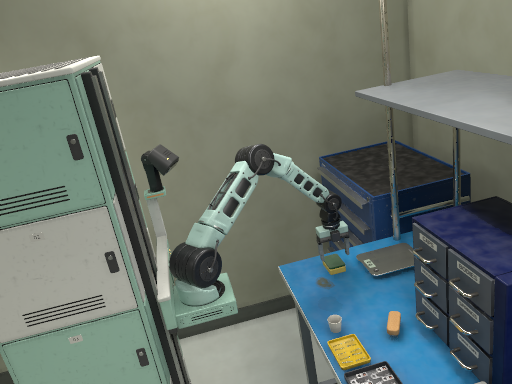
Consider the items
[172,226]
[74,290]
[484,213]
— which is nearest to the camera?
[74,290]

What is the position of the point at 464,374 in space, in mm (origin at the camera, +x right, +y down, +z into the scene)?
(547, 479, 1191)

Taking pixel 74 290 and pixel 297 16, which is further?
pixel 297 16

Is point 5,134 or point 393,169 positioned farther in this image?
point 393,169

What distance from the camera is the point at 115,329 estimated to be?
119.6 cm

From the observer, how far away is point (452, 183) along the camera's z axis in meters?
1.972

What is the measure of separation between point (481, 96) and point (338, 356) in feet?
2.785

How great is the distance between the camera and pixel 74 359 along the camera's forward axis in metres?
1.199

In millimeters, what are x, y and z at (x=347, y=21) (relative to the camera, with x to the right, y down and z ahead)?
(481, -897, 2389)

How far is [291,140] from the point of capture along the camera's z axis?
253.8 cm

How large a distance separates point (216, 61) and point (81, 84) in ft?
4.470

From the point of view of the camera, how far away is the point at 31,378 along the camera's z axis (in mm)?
1191

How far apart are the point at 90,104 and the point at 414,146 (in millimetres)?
2103

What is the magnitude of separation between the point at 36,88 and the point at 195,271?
0.622m

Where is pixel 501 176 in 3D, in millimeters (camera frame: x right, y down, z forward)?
(1089, -69, 2013)

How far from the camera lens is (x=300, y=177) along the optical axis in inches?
60.98

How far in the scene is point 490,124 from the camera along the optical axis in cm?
103.3

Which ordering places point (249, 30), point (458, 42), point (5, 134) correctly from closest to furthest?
point (5, 134), point (458, 42), point (249, 30)

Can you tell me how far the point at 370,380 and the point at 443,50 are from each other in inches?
65.67

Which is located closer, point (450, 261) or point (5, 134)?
point (5, 134)

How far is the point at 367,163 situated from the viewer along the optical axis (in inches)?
91.99

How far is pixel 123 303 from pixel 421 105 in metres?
0.987

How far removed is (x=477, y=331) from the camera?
1.108 m
